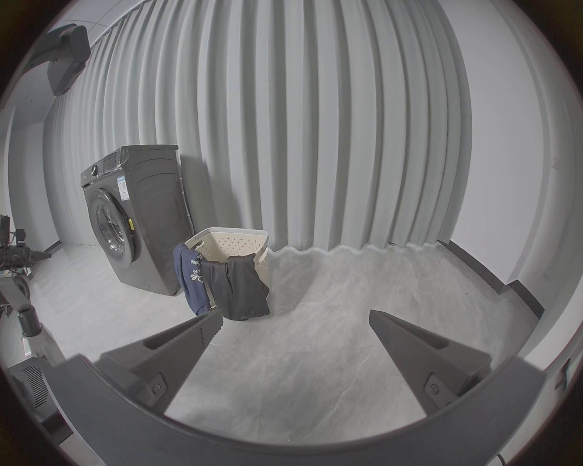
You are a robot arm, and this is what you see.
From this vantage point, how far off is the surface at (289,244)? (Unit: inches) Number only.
49.2
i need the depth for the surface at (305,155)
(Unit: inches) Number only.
36.1
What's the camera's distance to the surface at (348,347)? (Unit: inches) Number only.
21.2
